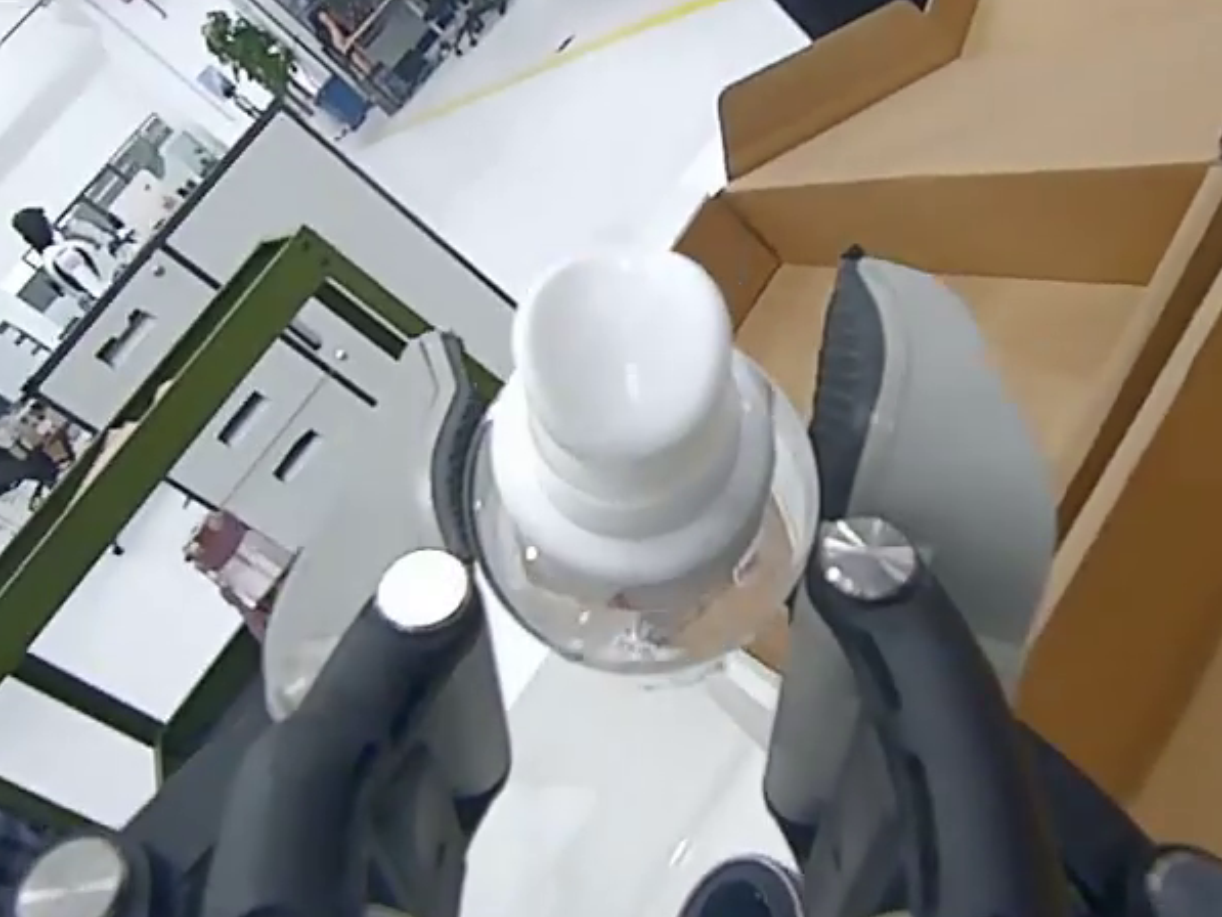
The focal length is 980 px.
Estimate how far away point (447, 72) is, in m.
5.857
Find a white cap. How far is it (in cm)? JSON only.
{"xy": [629, 453], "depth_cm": 8.5}
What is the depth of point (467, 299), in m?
2.165
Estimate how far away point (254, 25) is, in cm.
577.3
